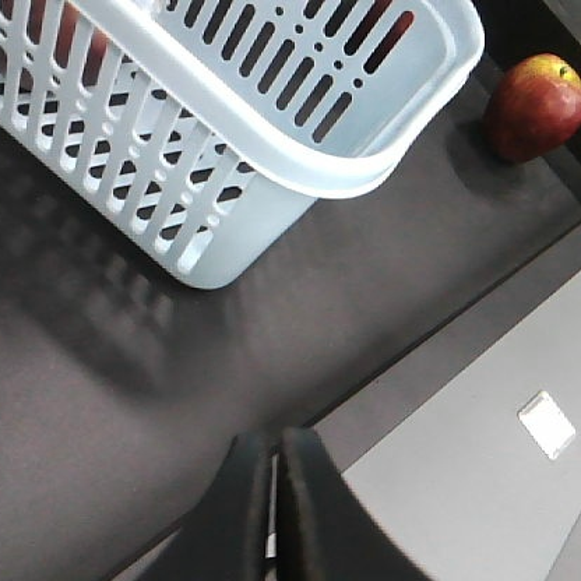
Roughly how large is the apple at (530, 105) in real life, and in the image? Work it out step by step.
Real size ≈ 7.1 cm
Edges: (508, 72), (558, 146)
Size in the image = √((558 − 508)² + (146 − 72)²) = 89 px
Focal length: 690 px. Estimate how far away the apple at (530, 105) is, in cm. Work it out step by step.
Distance = focal length × real size / size in the image = 690 × 7.1 / 89 = 55.0 cm
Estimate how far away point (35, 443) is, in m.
0.315
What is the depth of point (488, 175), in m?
0.571
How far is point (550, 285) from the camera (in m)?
0.432
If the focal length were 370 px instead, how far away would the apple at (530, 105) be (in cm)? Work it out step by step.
Distance = focal length × real size / size in the image = 370 × 7.1 / 89 = 29.5 cm
